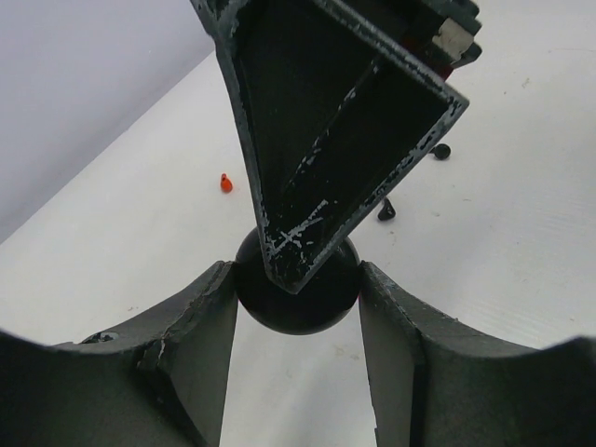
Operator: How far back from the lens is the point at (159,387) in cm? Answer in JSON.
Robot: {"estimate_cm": 7.0}
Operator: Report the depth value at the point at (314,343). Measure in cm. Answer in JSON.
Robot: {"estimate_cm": 28.7}
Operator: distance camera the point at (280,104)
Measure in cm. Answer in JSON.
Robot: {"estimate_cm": 10.3}
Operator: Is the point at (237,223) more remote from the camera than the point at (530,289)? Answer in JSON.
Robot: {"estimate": true}
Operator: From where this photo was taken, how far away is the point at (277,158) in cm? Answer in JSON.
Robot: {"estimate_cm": 10.9}
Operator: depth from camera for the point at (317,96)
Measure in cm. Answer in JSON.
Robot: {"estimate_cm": 10.0}
